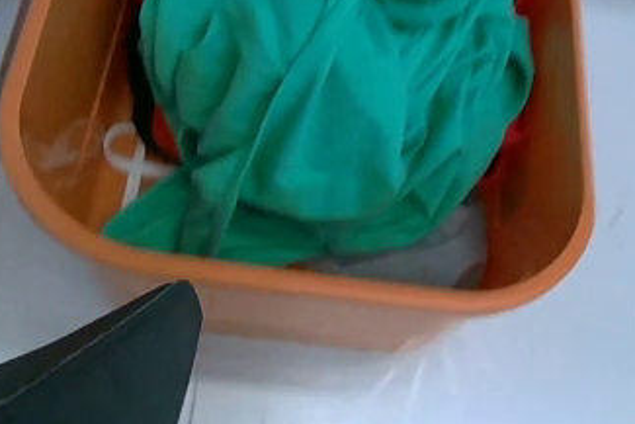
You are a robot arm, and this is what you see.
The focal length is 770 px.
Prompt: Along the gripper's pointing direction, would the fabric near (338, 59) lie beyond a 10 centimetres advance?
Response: yes

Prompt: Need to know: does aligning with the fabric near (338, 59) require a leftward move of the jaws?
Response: yes

